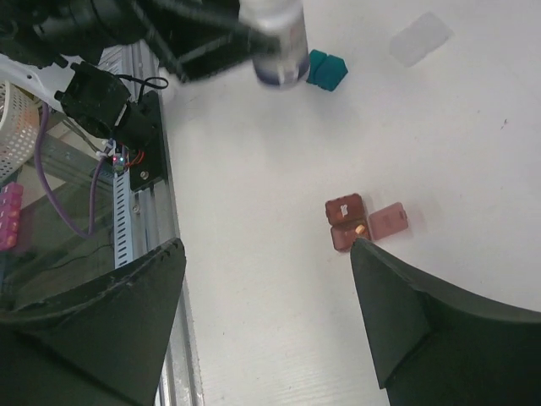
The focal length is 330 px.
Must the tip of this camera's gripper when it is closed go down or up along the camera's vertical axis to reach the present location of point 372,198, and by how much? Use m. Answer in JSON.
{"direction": "up", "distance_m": 0.025}

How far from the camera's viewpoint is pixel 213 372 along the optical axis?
37.2 cm

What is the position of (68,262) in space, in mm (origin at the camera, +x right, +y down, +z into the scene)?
(-346, 98, 556)

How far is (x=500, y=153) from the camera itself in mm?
327

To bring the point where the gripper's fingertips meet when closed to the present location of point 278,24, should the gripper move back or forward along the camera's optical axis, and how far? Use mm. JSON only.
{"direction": "forward", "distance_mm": 91}

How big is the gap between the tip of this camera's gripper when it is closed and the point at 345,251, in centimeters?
22.5

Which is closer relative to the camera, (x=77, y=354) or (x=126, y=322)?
(x=77, y=354)

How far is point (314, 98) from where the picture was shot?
0.45 m

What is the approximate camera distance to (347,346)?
32.4 centimetres

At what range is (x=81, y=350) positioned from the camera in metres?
0.07

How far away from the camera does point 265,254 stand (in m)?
0.40

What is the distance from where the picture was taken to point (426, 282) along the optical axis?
0.09 m

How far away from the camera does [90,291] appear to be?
85mm

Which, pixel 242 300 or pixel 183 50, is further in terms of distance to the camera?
pixel 242 300

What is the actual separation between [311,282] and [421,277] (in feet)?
0.89

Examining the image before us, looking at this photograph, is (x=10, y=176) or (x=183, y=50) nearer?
(x=183, y=50)

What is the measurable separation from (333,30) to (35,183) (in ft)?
2.15

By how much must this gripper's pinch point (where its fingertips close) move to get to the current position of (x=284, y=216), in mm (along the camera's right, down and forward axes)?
(17, -3, 256)

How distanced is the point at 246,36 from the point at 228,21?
0.055 feet

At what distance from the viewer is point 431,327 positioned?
0.252 feet

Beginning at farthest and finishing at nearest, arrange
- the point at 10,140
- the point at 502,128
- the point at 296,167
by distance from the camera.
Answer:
the point at 10,140, the point at 296,167, the point at 502,128

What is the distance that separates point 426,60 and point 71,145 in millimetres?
668

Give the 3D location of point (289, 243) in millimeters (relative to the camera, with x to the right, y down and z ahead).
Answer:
(21, 45, 390)

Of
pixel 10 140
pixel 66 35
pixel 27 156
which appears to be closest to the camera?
pixel 66 35

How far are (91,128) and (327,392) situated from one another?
1.494 feet

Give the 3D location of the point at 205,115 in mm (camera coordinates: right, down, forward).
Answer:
(-106, -145, 530)

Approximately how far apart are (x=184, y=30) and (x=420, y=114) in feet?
0.90
